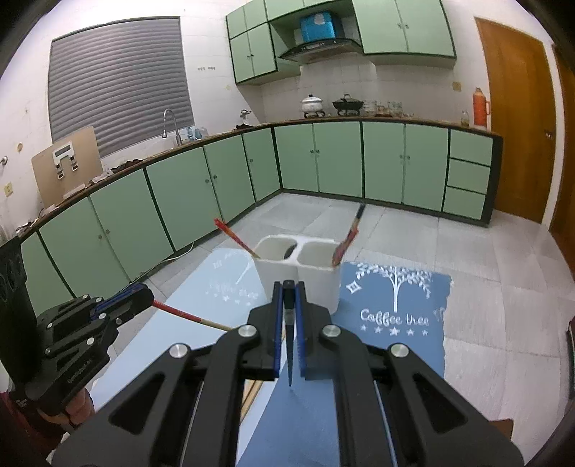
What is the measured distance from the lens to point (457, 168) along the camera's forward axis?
1277 millimetres

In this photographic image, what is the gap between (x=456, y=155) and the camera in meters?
1.231

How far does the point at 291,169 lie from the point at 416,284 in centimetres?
204.6

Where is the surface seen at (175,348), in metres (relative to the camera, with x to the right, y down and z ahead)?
(-0.042, 0.042, 0.065)

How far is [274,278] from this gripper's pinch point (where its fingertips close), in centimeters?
25.1

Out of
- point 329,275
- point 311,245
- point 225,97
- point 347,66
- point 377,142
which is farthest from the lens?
point 225,97

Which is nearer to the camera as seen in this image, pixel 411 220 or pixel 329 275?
pixel 329 275

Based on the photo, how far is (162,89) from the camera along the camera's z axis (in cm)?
152.4

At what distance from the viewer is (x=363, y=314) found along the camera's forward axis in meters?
0.375

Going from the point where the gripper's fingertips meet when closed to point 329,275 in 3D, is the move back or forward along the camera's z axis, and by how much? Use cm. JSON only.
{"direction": "forward", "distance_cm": 19.8}

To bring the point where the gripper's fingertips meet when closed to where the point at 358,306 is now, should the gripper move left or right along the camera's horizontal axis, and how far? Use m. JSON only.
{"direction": "right", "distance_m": 0.134}

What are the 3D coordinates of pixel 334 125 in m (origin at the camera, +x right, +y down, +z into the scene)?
(0.403, -0.963, 1.742)

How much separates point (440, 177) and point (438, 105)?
81.9 centimetres

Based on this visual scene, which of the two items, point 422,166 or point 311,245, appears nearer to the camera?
point 311,245

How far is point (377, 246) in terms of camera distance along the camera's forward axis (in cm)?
137.9

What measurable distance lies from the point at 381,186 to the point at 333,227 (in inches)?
23.87

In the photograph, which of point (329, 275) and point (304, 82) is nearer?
point (329, 275)

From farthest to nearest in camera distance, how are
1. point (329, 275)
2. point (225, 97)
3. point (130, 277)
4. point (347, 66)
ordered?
point (225, 97) → point (347, 66) → point (130, 277) → point (329, 275)

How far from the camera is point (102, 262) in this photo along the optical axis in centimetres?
106.8

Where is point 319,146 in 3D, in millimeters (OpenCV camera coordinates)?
(291, -827, 1939)

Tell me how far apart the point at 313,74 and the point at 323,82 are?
0.528 ft

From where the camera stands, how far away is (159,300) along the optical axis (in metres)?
1.195

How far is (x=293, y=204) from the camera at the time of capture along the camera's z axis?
215.9 centimetres

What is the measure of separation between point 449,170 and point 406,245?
2.408 ft

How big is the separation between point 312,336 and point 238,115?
279.6cm

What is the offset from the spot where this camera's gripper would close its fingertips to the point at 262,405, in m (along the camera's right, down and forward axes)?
(-0.039, 0.214, 0.121)

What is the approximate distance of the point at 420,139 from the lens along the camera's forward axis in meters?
1.363
